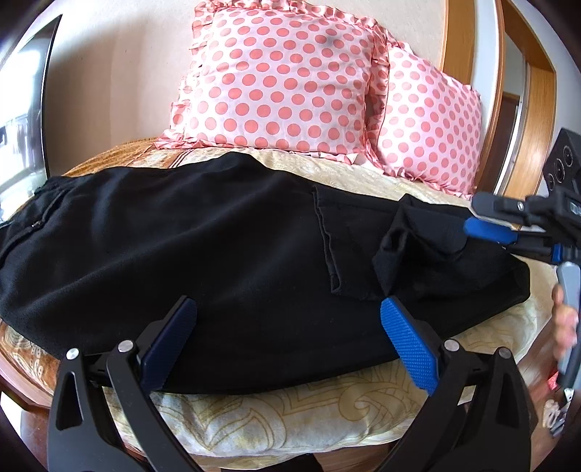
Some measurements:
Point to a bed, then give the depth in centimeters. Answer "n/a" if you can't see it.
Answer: 254,421, 7.3 cm
